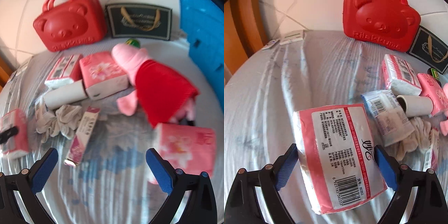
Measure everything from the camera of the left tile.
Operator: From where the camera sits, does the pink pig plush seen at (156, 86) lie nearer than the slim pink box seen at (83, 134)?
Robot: yes
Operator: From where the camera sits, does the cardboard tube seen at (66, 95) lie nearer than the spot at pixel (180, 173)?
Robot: no
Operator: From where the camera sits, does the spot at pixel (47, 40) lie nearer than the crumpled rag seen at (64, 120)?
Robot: no
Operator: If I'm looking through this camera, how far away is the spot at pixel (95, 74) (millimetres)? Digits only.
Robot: 203
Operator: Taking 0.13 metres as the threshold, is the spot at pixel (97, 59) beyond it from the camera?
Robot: yes
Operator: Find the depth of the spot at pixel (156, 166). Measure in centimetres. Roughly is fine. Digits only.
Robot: 8
